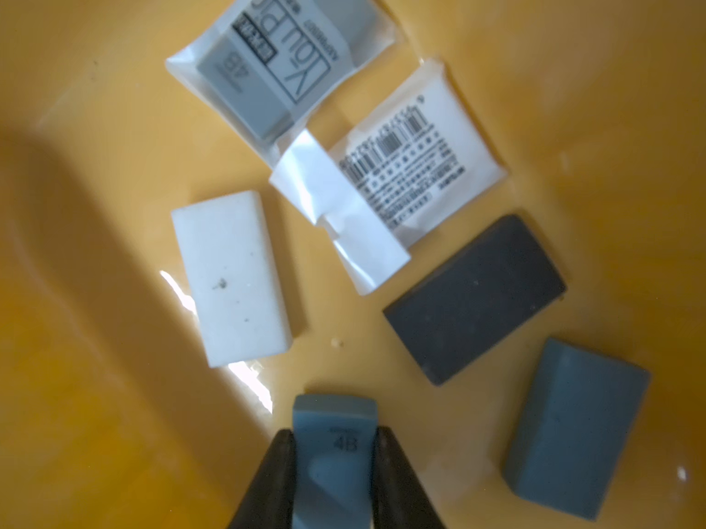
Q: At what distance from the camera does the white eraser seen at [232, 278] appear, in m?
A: The camera depth at the white eraser seen at [232, 278] is 0.088 meters.
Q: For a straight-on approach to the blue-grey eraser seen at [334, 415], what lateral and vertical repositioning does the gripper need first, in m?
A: Pointing the fingers straight at the blue-grey eraser seen at [334, 415] calls for a shift of 0.002 meters to the right and 0.015 meters up.
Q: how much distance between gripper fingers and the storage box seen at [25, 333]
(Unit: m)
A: Measured at the fingertips, my distance to the storage box seen at [25, 333] is 0.090 meters.
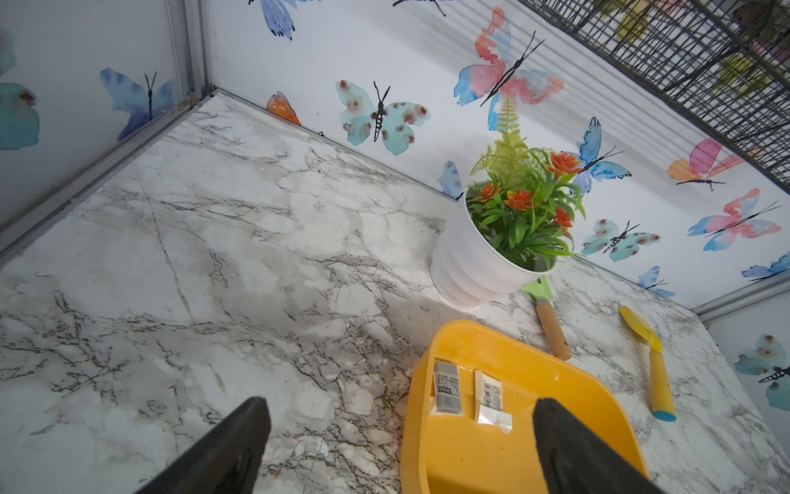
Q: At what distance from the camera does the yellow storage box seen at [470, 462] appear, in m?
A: The camera depth at the yellow storage box seen at [470, 462] is 0.265 meters.
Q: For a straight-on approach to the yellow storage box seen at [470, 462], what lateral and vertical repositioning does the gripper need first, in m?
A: Pointing the fingers straight at the yellow storage box seen at [470, 462] calls for a shift of 0.068 meters to the right and 0.200 meters down.
